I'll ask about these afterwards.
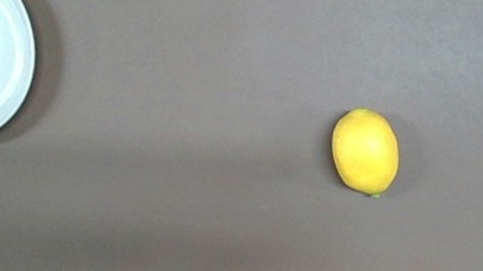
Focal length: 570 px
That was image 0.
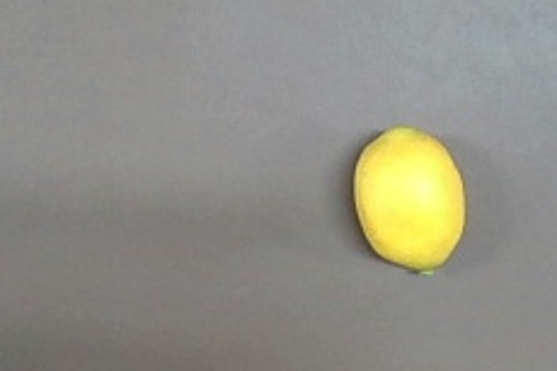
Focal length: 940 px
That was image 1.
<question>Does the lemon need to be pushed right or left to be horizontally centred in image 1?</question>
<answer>left</answer>
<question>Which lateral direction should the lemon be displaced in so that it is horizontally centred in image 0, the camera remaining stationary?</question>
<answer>left</answer>
